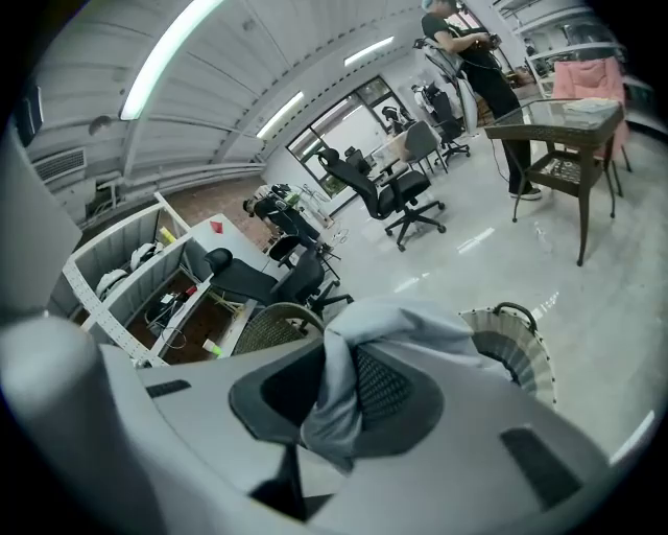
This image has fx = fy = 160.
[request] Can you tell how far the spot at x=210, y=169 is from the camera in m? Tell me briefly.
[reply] The camera sees the spot at x=210, y=169 at a depth of 2.00 meters.
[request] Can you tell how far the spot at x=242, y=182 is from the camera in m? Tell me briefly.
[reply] The camera sees the spot at x=242, y=182 at a depth of 3.22 meters.
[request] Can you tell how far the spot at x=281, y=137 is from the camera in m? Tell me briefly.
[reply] The camera sees the spot at x=281, y=137 at a depth of 3.48 meters.
